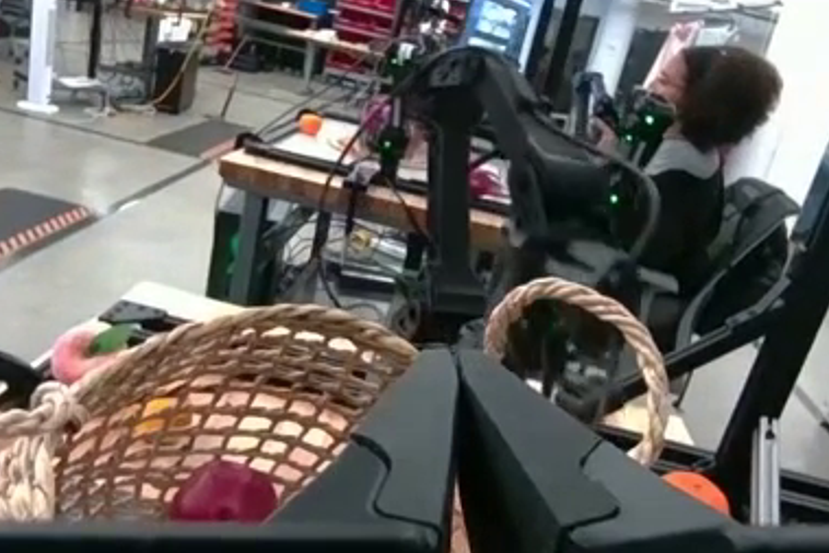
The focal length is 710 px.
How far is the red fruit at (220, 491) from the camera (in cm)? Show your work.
Actual span: about 6.8 cm
Edge pixels: (178, 491), (274, 491)
Span in the image = 274 - 178 = 96 px
Depth = focal length * actual span / span in the image = 710 * 6.8 / 96 = 50.3 cm
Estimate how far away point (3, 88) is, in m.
5.47
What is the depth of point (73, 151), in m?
4.54
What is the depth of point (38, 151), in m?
4.38
